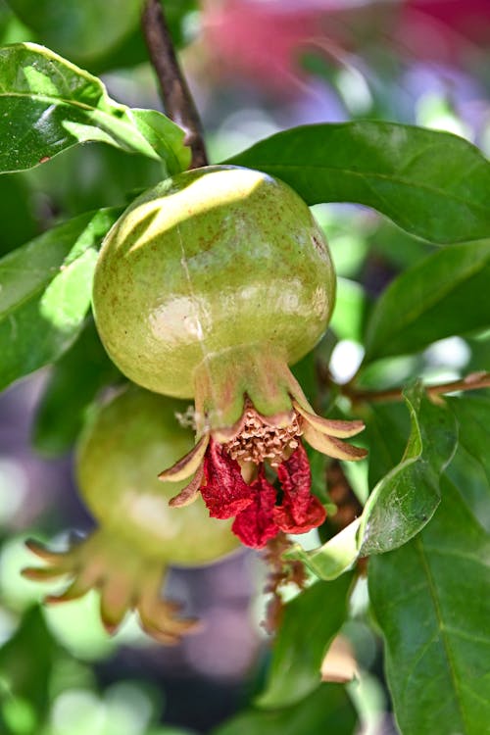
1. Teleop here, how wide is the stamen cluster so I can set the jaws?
17 millimeters.
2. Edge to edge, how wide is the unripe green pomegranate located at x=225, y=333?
48 millimeters.
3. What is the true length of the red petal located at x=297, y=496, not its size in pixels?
20 millimeters.
